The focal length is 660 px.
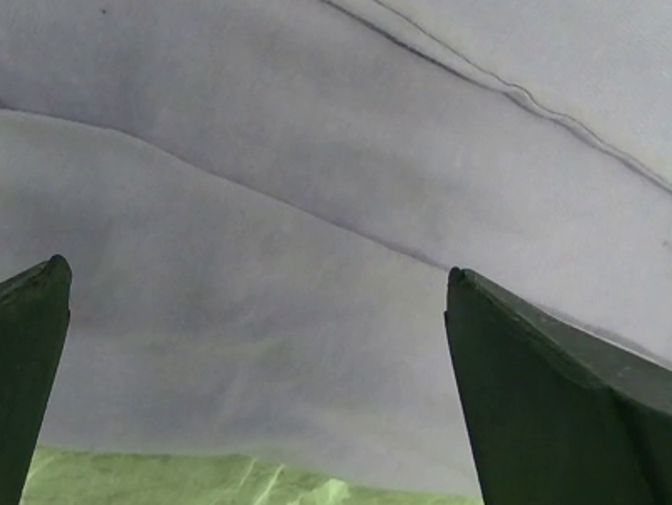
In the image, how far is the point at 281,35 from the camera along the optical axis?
0.188 metres

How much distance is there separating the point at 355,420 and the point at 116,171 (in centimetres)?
12.8

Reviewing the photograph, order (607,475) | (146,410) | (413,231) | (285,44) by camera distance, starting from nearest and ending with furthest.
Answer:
(607,475) → (285,44) → (146,410) → (413,231)

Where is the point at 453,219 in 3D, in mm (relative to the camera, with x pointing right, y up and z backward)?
(41, 12, -236)

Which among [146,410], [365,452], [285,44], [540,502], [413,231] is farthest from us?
[365,452]

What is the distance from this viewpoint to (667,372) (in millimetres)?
92

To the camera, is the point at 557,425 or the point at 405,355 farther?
the point at 405,355

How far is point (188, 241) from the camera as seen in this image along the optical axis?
0.648ft

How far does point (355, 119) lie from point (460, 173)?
46 mm

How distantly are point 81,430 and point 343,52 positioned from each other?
144 mm

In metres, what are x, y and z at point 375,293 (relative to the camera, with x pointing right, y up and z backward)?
(0.013, -0.014, -0.233)

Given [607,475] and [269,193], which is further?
[269,193]

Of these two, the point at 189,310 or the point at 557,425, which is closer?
the point at 557,425

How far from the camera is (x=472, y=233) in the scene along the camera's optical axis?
9.52 inches

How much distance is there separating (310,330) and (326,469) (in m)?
0.059

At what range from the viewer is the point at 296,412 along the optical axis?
9.28 inches

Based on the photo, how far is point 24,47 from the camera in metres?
0.161

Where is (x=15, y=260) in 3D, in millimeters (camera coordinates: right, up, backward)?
(-90, -2, -178)

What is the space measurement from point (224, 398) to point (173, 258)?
0.054 meters

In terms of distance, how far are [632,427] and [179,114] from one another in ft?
0.477

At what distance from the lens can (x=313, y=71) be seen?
0.196m

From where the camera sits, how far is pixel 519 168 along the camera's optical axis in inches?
9.47

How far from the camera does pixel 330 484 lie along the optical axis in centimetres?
25.4
